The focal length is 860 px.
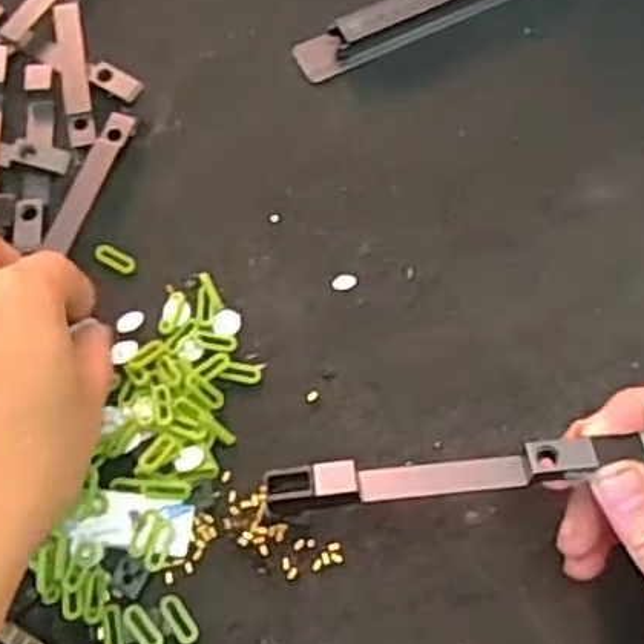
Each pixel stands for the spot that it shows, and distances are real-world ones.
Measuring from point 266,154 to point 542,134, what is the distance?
0.441 feet

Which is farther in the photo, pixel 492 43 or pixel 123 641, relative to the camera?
pixel 492 43

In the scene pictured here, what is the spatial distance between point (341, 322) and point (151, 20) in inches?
7.58

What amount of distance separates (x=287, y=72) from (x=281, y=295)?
0.387 feet

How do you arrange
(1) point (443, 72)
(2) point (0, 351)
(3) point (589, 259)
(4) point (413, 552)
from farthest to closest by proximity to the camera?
1. (1) point (443, 72)
2. (3) point (589, 259)
3. (4) point (413, 552)
4. (2) point (0, 351)

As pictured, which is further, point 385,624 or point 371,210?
point 371,210

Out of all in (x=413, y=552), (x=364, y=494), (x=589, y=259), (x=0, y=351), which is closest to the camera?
(x=0, y=351)

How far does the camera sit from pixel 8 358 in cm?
27.8

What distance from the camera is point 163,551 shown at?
0.34m

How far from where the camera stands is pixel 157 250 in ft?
1.30

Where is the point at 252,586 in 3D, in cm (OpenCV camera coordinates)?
(-2.7, 10.3, 34.5)

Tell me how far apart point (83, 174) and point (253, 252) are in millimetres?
88

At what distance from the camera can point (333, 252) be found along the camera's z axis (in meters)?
0.40

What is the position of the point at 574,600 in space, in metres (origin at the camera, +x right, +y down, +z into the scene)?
(0.098, 0.107, 0.341)

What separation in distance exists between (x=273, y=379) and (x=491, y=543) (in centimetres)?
11.1

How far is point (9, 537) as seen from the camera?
0.26 m

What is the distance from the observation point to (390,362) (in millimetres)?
378

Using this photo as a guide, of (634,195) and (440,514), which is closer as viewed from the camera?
(440,514)

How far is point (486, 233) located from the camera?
0.40 metres

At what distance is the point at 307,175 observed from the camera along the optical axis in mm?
409

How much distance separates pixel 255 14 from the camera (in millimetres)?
440

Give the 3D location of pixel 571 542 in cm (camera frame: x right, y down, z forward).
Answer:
(9.2, 8.1, 32.3)

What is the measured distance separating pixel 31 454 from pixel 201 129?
0.650ft
